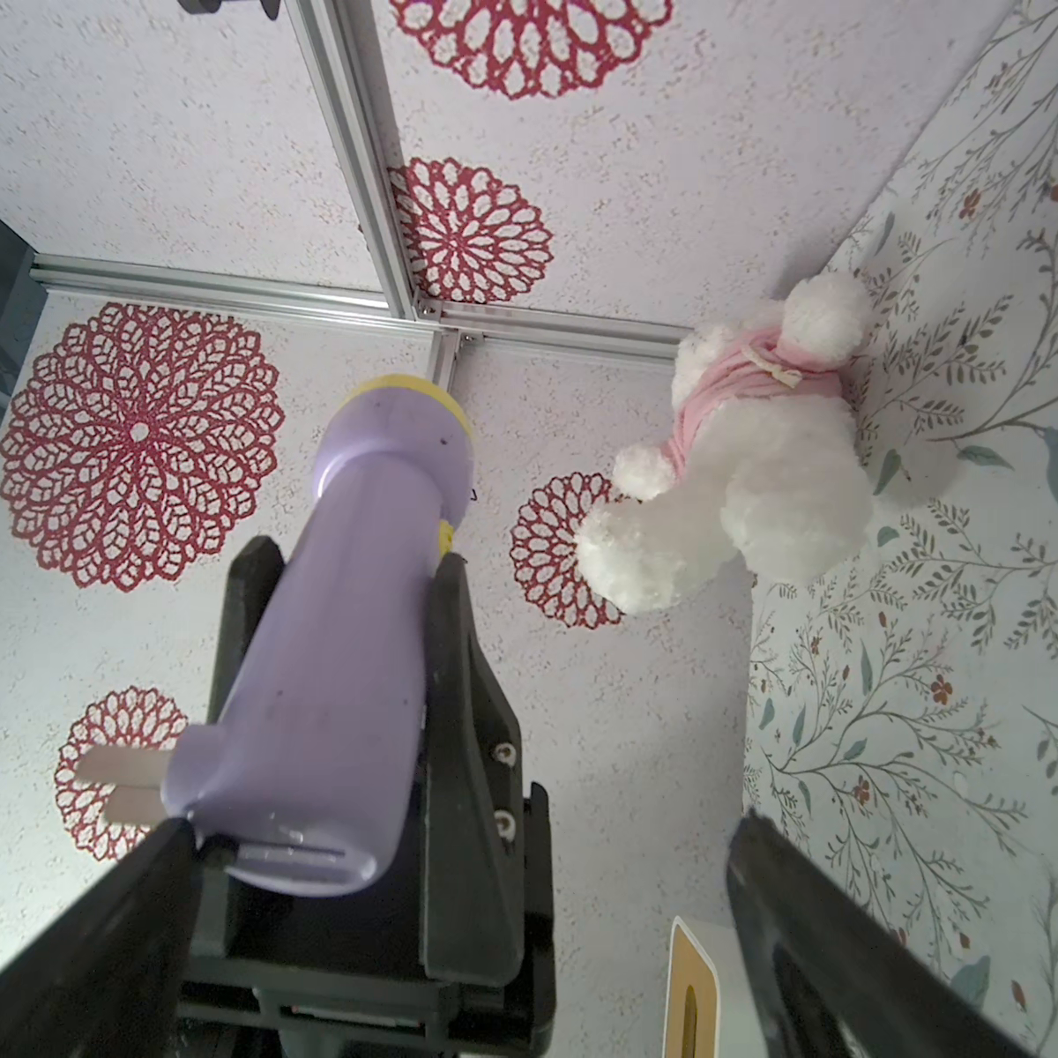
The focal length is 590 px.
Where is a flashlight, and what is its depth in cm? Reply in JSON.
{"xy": [341, 623], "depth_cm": 11.0}
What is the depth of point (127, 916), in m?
0.075
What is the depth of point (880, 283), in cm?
41.4
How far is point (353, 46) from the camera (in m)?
0.434
